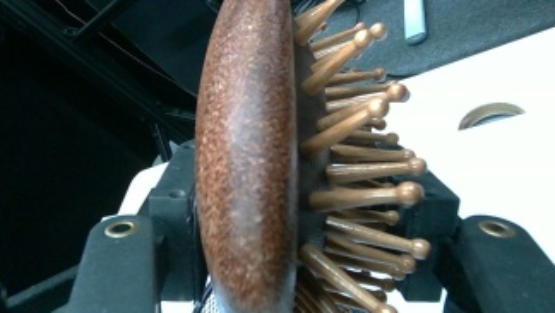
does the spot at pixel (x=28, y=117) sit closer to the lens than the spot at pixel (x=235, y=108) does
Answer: No.
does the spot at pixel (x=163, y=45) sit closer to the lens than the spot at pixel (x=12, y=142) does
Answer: No.
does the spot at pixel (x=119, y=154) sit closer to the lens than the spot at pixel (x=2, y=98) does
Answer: No.
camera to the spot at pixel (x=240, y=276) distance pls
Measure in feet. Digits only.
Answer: 0.2
